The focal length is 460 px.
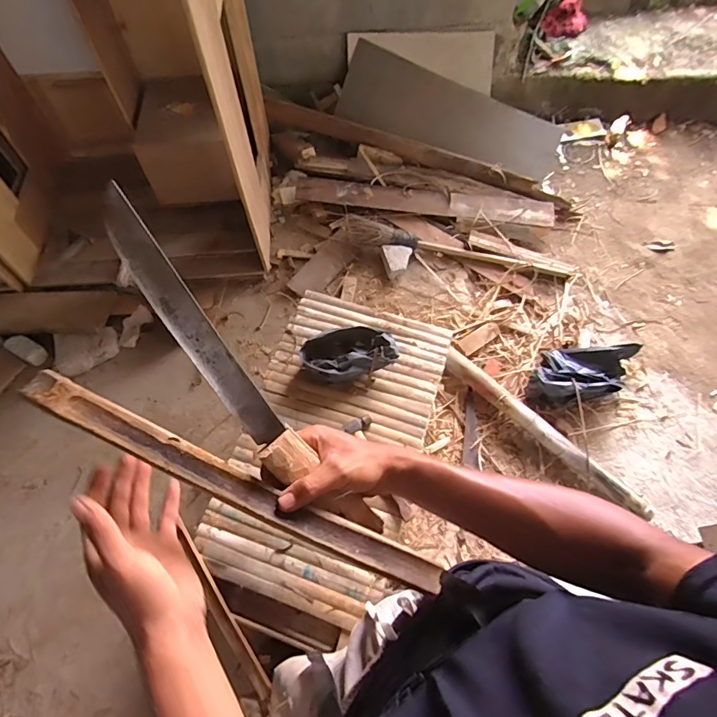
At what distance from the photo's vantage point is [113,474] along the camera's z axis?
1.376ft

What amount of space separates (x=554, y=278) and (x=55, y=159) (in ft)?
7.044

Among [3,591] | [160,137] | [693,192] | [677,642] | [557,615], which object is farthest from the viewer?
[693,192]

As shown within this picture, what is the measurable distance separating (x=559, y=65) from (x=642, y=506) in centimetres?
187.6

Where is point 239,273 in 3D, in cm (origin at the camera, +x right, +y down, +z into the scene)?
(-45.2, -32.1, 172.9)

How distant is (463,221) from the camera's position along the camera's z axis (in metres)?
1.844

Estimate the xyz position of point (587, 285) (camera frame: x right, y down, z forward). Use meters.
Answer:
(0.901, -0.288, 1.800)

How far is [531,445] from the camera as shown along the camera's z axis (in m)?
1.491

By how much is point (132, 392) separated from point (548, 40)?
234.7 centimetres

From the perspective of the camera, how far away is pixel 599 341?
5.557 ft

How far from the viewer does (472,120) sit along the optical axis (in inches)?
72.70

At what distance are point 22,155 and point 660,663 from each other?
2301mm

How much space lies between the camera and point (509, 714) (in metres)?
0.280

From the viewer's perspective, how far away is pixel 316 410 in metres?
1.079

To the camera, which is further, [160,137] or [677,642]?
[160,137]

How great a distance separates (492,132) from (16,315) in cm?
192.6

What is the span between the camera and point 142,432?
40.7 cm

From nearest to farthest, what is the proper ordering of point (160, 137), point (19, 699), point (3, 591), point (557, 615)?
point (557, 615) < point (19, 699) < point (3, 591) < point (160, 137)

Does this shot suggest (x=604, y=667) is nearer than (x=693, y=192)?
Yes

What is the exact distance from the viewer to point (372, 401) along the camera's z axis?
1.063 meters

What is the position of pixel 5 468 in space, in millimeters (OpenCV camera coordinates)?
(-1147, 358, 1485)

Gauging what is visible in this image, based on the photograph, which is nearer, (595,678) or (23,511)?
(595,678)

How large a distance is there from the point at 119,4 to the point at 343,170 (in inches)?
37.80
